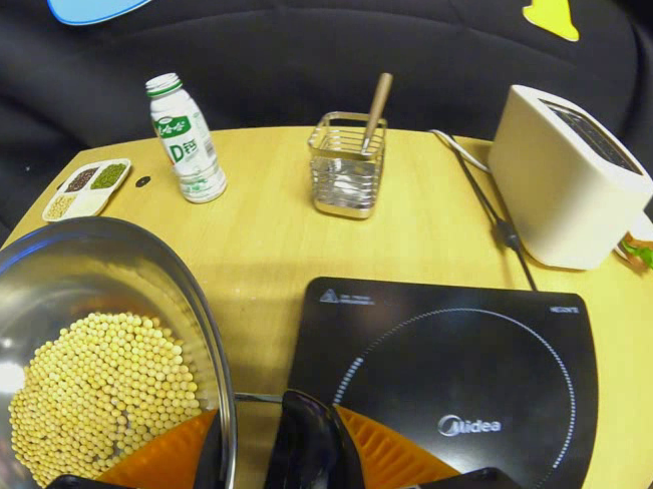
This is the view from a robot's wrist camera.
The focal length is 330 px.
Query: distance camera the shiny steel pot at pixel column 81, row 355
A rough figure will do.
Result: About 17 centimeters
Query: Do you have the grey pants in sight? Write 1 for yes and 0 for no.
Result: 0
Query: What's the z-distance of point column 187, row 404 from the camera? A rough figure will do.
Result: About 15 centimeters
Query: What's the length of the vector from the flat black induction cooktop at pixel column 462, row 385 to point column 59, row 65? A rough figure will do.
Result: About 89 centimeters
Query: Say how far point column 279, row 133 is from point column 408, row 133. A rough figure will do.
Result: About 23 centimeters
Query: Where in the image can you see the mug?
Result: This photo doesn't show any mug.
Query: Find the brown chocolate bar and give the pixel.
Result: No brown chocolate bar in view, so I can't say.
